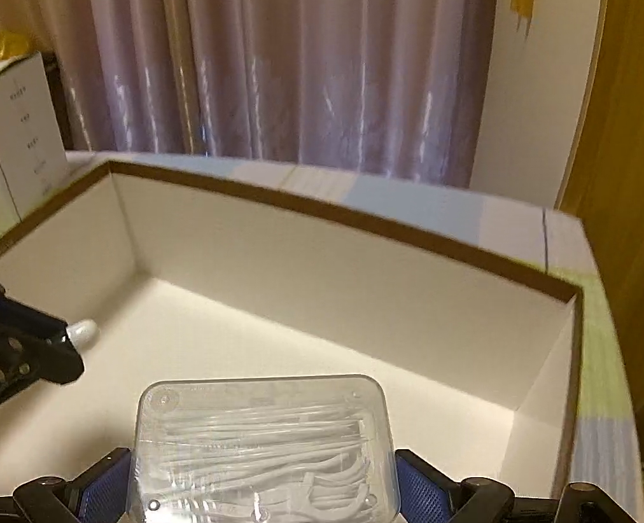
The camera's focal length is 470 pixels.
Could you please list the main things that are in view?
Gripper, clear case, open box, checked covering, curtains, wooden panel
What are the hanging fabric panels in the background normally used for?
Covering a window or providing privacy
Under 20 centimeters from the camera, the spot at 118,336? Return a boolean.
false
What's the spatial distance between the spot at 118,336 and the box @ 328,298?
In the real scene, the spot at 118,336 and the box @ 328,298 are separated by 17.5 centimeters, point to point.
What is the depth value of the spot at 337,110?
From the lens, the spot at 337,110 is about 120.6 centimeters away.
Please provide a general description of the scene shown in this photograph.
A robotic gripper holds a clear plastic case of white, slender items above an open, white-lined box with a brown rim. The box rests on a surface with a pastel checked covering, and another dark mechanical part with a white tip reaches in from the left. Shiny purplish curtains and a brown wooden panel are visible in the background.
What distance separates the box @ 328,298 from the camera?
In this image, the depth of the box @ 328,298 is roughly 34.0 centimeters.
